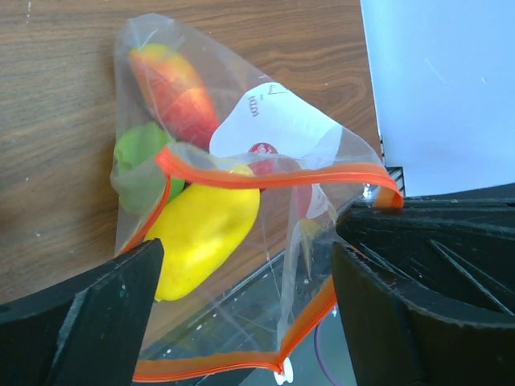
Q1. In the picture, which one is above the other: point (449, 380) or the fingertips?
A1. the fingertips

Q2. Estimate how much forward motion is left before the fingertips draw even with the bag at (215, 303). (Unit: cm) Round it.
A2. 8 centimetres

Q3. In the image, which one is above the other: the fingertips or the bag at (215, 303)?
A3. the fingertips

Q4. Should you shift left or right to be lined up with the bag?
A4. left

